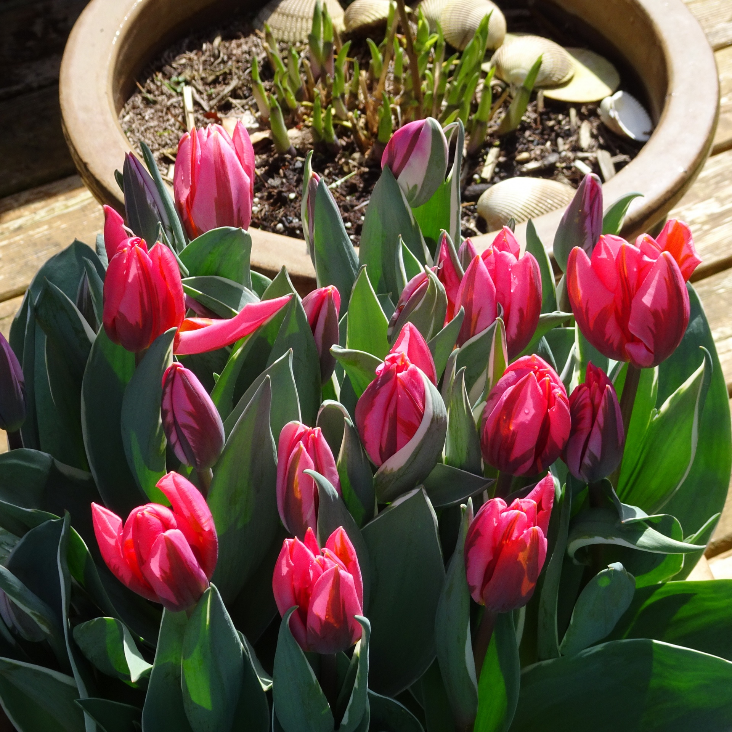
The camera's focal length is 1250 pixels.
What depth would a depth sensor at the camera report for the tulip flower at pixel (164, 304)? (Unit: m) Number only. 0.545
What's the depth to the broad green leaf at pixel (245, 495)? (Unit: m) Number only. 0.567
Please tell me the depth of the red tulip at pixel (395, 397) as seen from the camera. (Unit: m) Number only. 0.521
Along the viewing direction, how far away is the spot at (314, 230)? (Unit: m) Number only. 0.684
